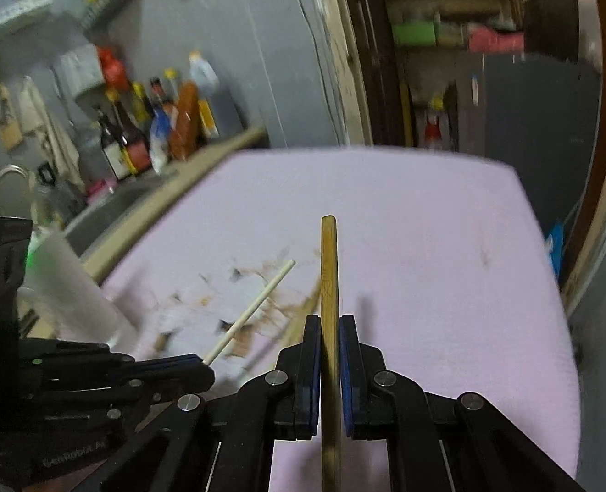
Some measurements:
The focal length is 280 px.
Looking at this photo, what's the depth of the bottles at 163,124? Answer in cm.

62.7 centimetres

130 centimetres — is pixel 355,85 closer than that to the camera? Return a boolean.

true

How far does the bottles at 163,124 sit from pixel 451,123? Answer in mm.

1428 millimetres

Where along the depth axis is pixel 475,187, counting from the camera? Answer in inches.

10.6 inches

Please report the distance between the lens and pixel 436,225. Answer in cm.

23.6 centimetres

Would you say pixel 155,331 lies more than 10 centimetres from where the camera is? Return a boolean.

true

